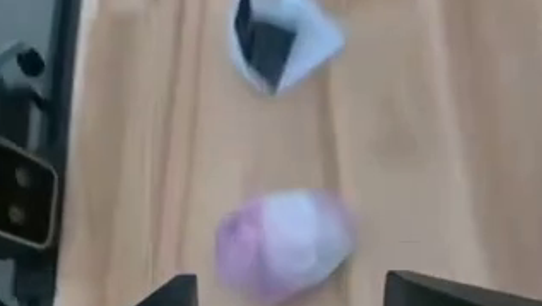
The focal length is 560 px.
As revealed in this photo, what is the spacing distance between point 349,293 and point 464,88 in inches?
3.79

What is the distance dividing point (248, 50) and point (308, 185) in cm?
6.8

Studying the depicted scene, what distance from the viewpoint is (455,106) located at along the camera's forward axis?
9.14 inches

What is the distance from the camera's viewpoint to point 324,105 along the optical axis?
0.250 meters

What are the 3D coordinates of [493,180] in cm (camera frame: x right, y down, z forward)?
(8.4, 1.1, 21.5)

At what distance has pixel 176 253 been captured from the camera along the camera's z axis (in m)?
0.242

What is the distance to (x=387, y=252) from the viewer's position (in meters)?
0.216

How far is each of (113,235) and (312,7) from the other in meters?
0.139

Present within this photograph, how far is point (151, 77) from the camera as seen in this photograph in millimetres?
287

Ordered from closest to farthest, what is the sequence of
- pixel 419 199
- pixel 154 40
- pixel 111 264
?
pixel 419 199
pixel 111 264
pixel 154 40

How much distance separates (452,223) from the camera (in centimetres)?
21.3

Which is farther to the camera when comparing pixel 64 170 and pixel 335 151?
pixel 64 170

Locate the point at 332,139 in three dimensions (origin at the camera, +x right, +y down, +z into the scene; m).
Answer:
(0.026, -0.005, 0.243)

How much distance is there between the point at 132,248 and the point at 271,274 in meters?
0.083

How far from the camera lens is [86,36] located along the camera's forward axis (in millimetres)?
315

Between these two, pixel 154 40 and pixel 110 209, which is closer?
pixel 110 209

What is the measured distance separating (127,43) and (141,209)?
99 mm

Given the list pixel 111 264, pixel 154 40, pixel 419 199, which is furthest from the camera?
pixel 154 40

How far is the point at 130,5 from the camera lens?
31.3 centimetres

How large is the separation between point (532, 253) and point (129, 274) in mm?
165

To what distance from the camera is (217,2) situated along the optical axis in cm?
29.4

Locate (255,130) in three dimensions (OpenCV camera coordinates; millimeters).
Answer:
(-7, -10, 256)
